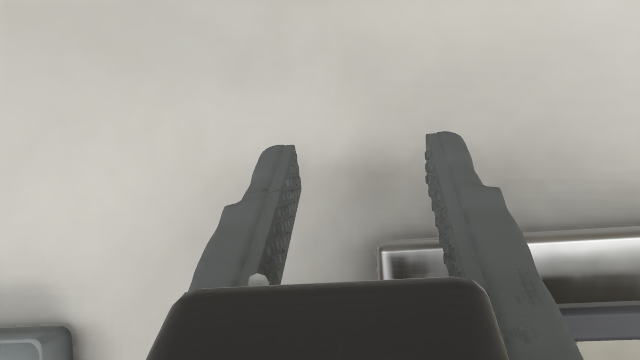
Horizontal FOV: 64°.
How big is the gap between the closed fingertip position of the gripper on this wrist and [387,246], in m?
0.042

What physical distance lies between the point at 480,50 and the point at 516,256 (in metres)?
0.130

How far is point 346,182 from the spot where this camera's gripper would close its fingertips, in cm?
4.7

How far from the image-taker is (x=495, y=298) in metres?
0.091

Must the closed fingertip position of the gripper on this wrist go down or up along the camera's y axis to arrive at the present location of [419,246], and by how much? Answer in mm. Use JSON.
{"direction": "down", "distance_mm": 30}

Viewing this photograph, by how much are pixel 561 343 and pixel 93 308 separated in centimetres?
20.4

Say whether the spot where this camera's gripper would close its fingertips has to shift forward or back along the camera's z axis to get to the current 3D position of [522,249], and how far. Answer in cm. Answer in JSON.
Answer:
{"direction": "back", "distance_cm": 6.5}

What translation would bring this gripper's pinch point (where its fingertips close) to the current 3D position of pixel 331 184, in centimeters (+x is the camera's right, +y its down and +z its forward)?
(-0.9, 0.8, 4.8)

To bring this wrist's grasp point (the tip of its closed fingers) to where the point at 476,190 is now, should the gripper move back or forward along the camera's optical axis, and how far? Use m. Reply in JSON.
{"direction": "back", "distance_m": 0.043}

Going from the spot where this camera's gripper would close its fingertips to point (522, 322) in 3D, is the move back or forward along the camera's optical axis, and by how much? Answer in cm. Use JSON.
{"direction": "back", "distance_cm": 8.3}

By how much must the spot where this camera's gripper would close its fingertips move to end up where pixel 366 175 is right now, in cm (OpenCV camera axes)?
(0.6, 0.4, 4.6)

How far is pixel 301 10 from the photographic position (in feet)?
0.717

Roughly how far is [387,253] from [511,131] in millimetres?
71

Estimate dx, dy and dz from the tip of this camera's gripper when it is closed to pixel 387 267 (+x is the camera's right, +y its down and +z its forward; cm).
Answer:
(1.2, 3.8, 2.4)

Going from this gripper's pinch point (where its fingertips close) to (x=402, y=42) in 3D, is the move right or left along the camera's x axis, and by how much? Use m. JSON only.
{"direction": "right", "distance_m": 0.021}

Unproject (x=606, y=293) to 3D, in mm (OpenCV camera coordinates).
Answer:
(101, 40, 183)

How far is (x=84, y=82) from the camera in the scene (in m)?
0.230

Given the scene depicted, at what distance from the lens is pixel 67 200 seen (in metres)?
0.230

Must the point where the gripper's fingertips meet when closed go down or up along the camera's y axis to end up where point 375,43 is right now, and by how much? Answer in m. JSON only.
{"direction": "up", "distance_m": 0.051}

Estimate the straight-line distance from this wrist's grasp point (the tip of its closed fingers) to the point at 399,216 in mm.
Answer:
52
